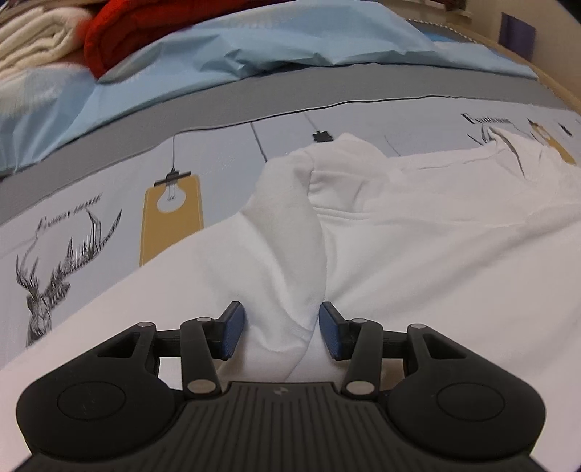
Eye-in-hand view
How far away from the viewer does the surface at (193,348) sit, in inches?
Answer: 3.2 in
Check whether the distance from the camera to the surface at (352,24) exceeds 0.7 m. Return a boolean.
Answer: false
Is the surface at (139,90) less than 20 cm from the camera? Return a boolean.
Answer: false
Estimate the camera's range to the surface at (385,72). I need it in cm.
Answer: 39.5 cm
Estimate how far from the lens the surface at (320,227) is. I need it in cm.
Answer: 18.7 cm
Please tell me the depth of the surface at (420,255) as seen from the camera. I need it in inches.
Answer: 7.3 in
